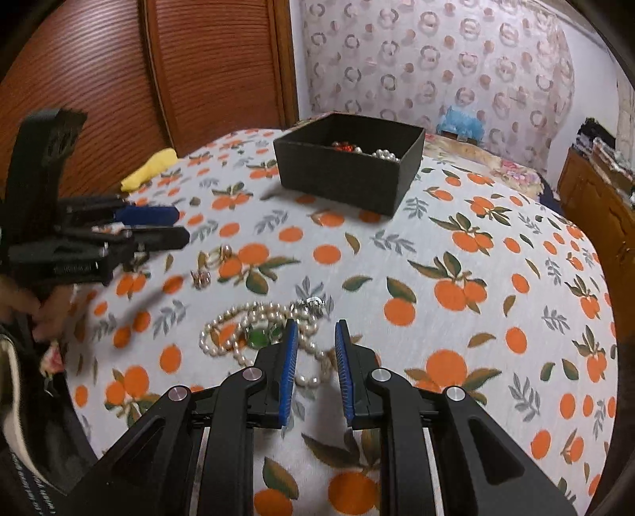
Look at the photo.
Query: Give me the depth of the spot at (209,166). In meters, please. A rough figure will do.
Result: The spot at (209,166) sits about 0.33 m away.
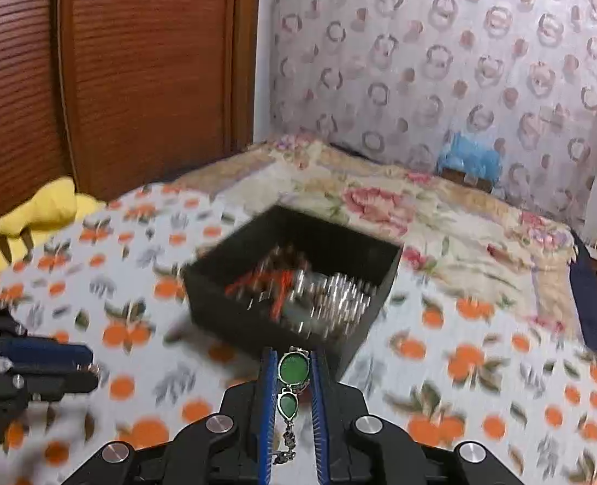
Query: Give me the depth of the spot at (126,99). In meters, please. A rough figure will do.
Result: The spot at (126,99) sits about 0.88 m away.
